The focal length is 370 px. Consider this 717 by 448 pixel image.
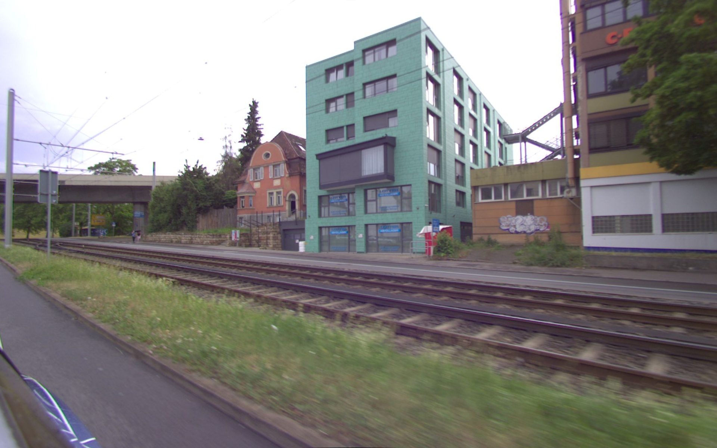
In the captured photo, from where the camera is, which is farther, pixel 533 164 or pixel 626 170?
pixel 533 164

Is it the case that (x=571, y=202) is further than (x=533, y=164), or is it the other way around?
(x=533, y=164)

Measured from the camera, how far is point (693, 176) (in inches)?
741

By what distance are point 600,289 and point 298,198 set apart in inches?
1387

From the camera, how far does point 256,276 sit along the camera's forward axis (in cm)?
1302

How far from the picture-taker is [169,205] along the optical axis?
1949 inches

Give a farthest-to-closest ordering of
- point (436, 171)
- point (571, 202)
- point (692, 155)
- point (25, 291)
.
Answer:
point (436, 171) > point (571, 202) > point (692, 155) > point (25, 291)

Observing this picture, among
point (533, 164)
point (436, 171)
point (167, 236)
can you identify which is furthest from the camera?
point (167, 236)

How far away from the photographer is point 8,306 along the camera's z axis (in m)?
7.55

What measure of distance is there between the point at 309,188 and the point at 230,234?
1212cm

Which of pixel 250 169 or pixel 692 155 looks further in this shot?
pixel 250 169

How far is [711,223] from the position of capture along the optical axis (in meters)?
18.6

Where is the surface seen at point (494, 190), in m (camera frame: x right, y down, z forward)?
(10.76, -2.37, 28.41)

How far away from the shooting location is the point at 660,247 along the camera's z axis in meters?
19.5

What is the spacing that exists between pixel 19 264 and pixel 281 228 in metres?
25.6

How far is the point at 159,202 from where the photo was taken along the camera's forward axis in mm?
53387

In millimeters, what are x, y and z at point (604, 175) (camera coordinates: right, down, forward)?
(14044, -2579, 20766)

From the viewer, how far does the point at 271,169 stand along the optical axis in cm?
4547

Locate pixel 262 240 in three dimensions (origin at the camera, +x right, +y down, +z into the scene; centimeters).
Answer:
(-955, 180, 3944)

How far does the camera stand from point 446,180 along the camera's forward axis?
32.8 m

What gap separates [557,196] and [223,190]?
37.4 metres

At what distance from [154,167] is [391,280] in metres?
56.4

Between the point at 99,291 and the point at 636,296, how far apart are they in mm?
11981
